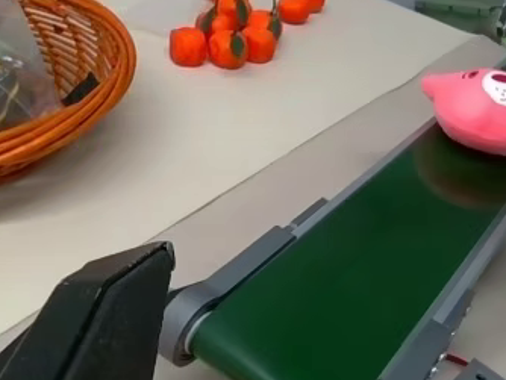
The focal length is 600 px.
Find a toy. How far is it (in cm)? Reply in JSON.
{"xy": [491, 111], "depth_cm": 38.7}
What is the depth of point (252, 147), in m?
0.500
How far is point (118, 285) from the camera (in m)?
0.078
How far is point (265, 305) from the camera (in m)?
0.279
